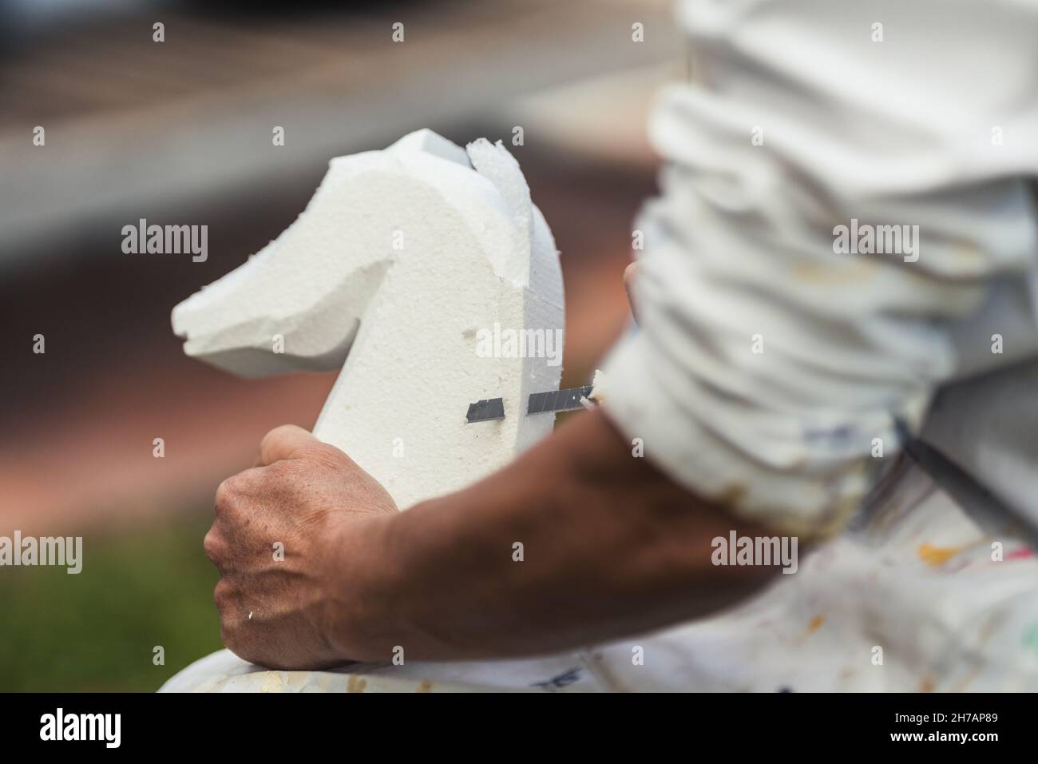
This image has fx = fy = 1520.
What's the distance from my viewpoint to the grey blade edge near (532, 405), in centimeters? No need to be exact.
The camera sees the grey blade edge near (532, 405) at a depth of 68 cm.
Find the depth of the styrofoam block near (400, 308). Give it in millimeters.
The styrofoam block near (400, 308) has a depth from the camera of 692 mm.
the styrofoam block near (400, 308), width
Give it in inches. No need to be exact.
To fit around the styrofoam block near (400, 308), the fingers should spread 6 in.
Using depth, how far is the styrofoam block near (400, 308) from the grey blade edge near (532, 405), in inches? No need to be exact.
Taking depth into account, the styrofoam block near (400, 308) and the grey blade edge near (532, 405) are 3 in apart.
